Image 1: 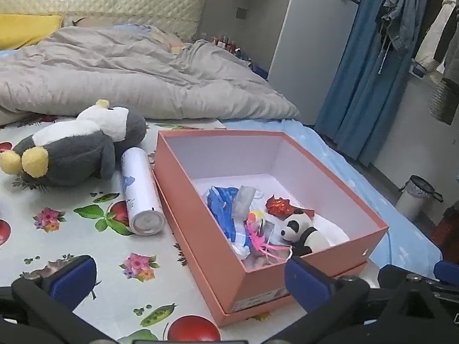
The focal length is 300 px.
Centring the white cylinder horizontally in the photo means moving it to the right.
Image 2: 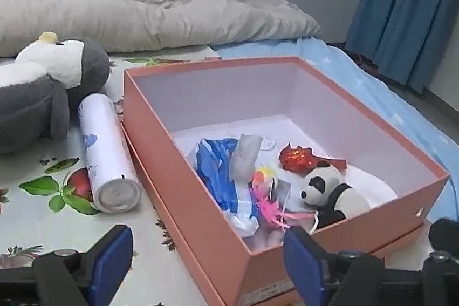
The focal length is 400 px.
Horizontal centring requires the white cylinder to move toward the right.
